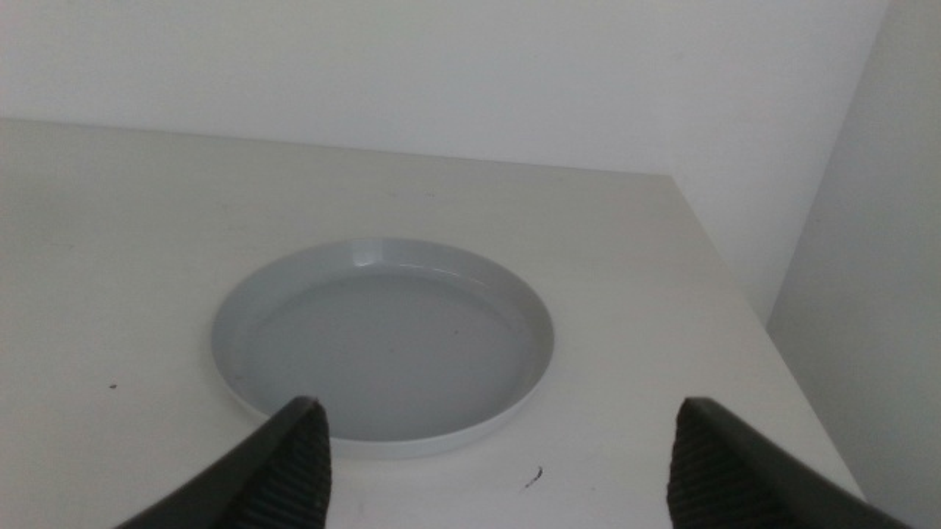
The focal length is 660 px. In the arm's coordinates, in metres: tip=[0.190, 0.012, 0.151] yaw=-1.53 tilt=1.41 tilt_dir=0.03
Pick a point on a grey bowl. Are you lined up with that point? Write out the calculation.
Grey bowl: at (384, 337)
Spot straight below the gripper: below the picture
Gap right in the picture ≈ -0.049 m
Gap up in the picture ≈ 0.233 m
Picture right, in the arm's axes = (cos(yaw), sin(yaw)) = (cos(-1.53), sin(-1.53)) = (0.041, -0.999)
Picture up, in the arm's axes = (-sin(yaw), cos(yaw)) = (0.999, 0.041)
Move = gap right * picture right + gap up * picture up = -0.049 * (0.041, -0.999) + 0.233 * (0.999, 0.041) = (0.231, 0.059) m
Target = tip + move = (0.190, 0.012) + (0.231, 0.059) = (0.421, 0.071) m
Length of the move = sqrt(0.231^2 + 0.059^2) = 0.238 m
Lined up (within 0.02 m)? 0.238 >= 0.02, so no
